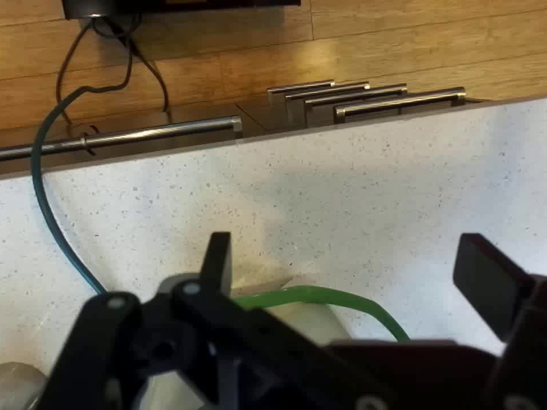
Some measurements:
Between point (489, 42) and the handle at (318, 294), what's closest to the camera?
The handle at (318, 294)
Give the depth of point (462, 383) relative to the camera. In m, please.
~0.086 m
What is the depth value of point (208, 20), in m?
~1.248 m
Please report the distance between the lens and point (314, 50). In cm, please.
~133.8 cm
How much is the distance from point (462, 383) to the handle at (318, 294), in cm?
~32.5 cm
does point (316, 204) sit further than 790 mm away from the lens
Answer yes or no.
No
